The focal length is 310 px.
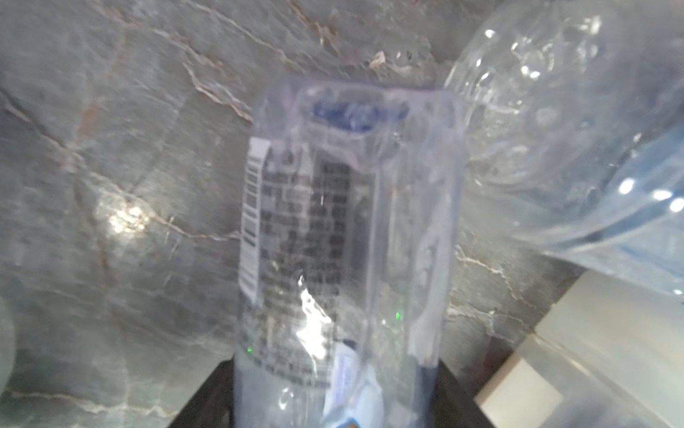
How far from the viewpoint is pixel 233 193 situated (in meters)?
0.099

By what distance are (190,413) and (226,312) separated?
4.0 centimetres

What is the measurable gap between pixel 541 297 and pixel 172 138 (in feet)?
0.542

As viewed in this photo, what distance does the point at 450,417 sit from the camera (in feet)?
0.247

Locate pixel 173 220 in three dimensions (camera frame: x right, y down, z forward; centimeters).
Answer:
(-5.4, 0.2, 9.5)

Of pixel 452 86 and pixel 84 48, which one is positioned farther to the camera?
pixel 452 86

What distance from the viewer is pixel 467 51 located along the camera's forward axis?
0.109 m

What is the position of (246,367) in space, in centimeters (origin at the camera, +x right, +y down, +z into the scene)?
(-2.2, 3.3, 7.1)

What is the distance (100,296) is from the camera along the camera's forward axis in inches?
3.74

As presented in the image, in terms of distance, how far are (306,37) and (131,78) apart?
0.170 feet

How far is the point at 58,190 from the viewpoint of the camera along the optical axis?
0.276ft

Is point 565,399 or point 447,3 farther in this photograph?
point 565,399

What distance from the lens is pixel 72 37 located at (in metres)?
0.076

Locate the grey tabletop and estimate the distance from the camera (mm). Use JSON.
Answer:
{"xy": [91, 97], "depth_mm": 81}

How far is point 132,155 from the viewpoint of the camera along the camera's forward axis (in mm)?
87

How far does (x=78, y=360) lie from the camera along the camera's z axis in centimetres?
9.8

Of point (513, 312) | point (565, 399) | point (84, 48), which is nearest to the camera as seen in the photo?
point (84, 48)

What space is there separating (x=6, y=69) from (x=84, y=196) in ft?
0.113
